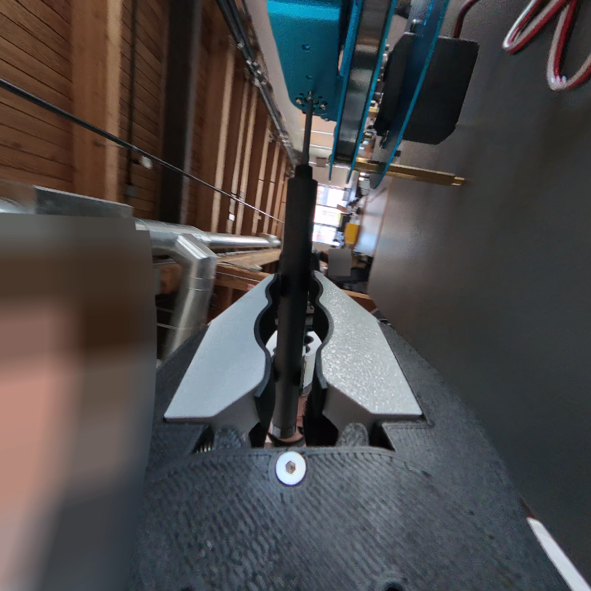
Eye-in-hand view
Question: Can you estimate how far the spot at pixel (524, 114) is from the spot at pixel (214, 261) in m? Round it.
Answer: 3.0 meters.

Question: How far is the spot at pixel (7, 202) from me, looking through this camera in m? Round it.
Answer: 1.3 meters.

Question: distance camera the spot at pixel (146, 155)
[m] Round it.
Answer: 2.2 meters.

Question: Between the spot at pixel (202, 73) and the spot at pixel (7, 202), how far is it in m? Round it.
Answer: 3.7 meters.

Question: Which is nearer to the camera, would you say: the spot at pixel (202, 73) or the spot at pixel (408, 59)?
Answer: The spot at pixel (408, 59).

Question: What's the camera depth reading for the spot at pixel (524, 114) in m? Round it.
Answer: 0.1 meters.

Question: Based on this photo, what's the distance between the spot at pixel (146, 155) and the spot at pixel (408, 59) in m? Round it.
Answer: 2.7 meters.

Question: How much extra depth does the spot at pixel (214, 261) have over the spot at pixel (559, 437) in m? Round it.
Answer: 2.9 meters.

